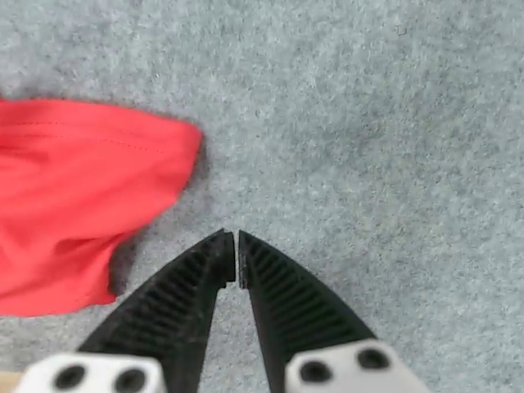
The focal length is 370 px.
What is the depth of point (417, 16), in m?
0.188
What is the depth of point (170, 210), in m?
0.194
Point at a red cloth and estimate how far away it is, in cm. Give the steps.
Location: (90, 171)
Opposite edges: (100, 105), (100, 304)
Size in the image = 304 - 105 = 199 px
Physical size ≈ 9.9 cm
Depth = focal length × physical size / size in the image = 370 × 9.9 / 199 = 18.4 cm
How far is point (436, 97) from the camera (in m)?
0.201
